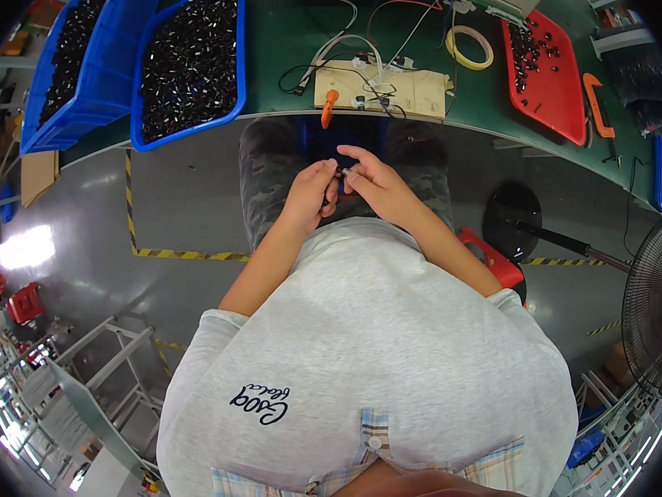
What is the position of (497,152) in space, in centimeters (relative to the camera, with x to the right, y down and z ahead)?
(83.1, -47.8, 100.2)

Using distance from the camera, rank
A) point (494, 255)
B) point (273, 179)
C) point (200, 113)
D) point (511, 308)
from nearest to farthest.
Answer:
point (511, 308)
point (200, 113)
point (273, 179)
point (494, 255)

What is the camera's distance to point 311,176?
39.7 centimetres

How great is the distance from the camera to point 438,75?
1.005 ft

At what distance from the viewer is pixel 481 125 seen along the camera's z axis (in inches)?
13.84

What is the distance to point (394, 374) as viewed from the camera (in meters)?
0.214

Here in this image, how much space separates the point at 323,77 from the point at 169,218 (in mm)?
1186

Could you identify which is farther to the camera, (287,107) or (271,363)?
(287,107)

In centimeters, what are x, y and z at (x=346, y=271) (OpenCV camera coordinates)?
(2.1, 3.3, 35.9)

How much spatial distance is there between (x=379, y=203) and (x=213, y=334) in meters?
0.303

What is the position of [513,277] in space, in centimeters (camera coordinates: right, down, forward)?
(59.4, 9.2, 66.9)

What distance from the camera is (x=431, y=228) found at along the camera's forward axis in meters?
0.363

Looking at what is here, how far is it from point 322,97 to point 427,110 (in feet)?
0.524

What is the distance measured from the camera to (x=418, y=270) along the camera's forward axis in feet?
1.189

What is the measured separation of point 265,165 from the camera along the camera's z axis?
1.738 ft

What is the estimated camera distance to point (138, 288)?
50.12 inches

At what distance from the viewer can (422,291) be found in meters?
0.313

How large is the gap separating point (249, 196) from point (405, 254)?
0.359m

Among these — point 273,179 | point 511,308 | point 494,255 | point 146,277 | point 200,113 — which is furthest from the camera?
point 146,277

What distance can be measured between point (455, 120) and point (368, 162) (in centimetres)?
17.5

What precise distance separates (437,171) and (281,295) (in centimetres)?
50.7

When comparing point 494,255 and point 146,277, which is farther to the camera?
point 146,277

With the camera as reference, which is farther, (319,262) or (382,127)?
(382,127)
